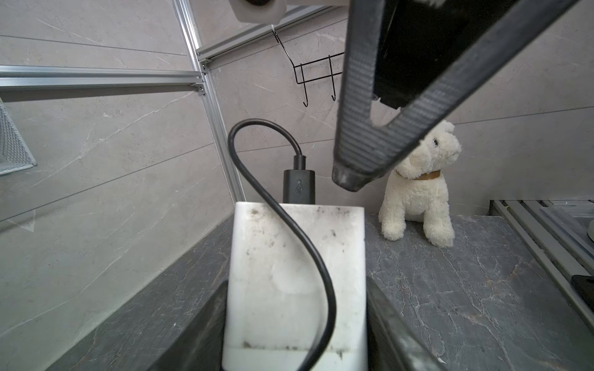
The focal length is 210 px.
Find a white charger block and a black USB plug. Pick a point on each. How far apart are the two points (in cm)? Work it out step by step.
White charger block: at (277, 304), depth ≈ 7.5 cm
Black USB plug: at (300, 178), depth ≈ 10.0 cm
Difference across the image ≈ 4.3 cm
Depth difference = 10.0 − 7.5 = 2.5 cm
Distance = √(difference across the image² + depth difference²) = √(4.3² + 2.5²) = 5.0 cm
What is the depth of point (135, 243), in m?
0.479
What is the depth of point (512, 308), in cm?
26.9
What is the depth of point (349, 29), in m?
0.065
